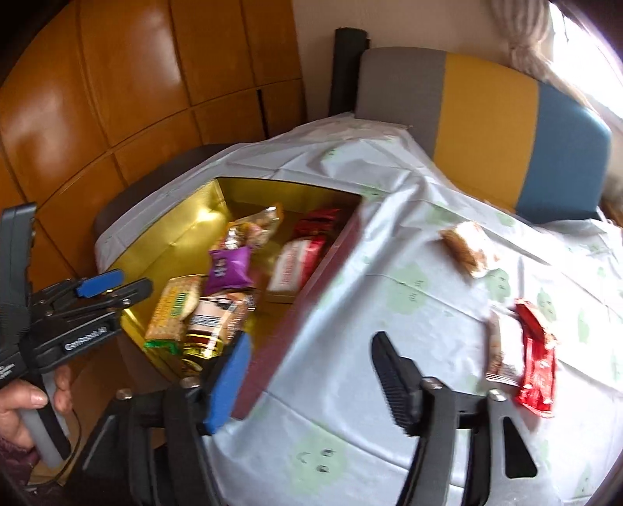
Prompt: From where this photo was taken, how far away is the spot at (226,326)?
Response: Looks like 19.5 cm.

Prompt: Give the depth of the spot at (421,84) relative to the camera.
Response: The spot at (421,84) sits about 62.6 cm away.

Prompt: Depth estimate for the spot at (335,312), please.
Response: It's 23.7 cm away.

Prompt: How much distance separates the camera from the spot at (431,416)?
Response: Somewhere near 5.6 cm.

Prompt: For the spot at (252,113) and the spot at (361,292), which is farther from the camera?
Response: My answer is the spot at (252,113).

